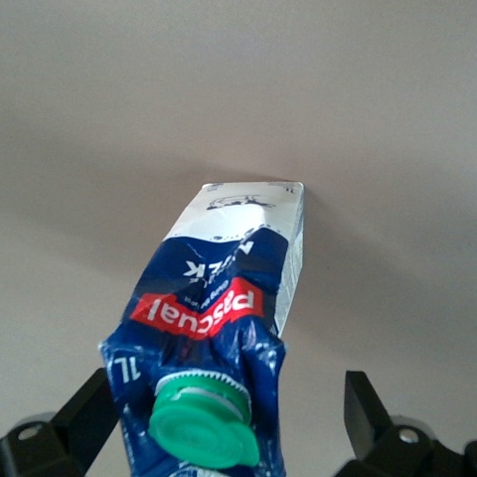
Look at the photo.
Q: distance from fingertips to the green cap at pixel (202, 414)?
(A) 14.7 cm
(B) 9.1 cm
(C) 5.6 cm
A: C
